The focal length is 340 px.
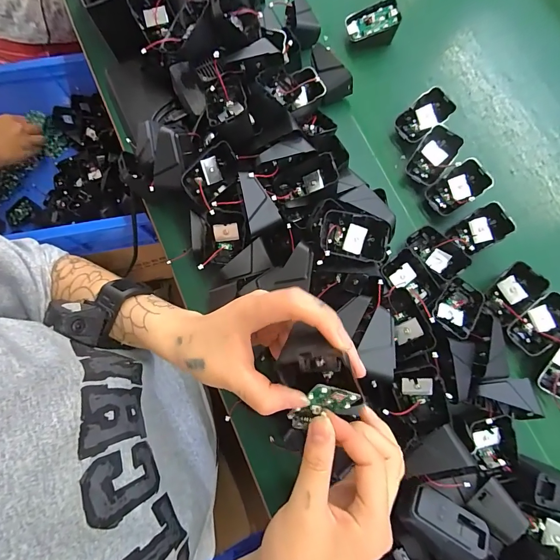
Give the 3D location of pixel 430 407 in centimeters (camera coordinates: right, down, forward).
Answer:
(15.0, 12.7, 33.6)

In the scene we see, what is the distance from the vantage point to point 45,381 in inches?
8.13

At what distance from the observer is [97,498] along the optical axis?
0.210 meters

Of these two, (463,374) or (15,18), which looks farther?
(15,18)

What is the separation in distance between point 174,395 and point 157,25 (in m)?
0.453

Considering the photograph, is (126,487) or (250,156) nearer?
(126,487)

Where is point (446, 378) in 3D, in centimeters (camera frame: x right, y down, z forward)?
(18.2, 10.8, 36.9)

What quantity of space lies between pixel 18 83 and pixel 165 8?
0.530 meters

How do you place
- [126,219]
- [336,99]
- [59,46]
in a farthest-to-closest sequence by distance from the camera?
[59,46] > [126,219] > [336,99]

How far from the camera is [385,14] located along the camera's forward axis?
1.511 ft

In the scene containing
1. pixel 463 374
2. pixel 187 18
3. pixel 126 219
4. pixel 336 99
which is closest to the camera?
pixel 463 374

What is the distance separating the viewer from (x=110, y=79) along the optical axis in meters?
0.456

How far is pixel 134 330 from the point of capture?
0.942 ft

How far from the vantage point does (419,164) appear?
434 mm

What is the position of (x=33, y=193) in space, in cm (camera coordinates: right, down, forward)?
(-57.3, -20.1, 78.6)

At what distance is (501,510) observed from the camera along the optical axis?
0.299 metres

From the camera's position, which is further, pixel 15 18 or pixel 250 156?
pixel 15 18

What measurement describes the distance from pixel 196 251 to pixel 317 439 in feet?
0.820

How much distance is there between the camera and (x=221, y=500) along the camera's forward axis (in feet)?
1.411

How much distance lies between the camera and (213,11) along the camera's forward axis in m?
0.365

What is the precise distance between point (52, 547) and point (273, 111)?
0.388 m

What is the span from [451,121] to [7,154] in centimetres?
82.6

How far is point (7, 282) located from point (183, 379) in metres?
0.205
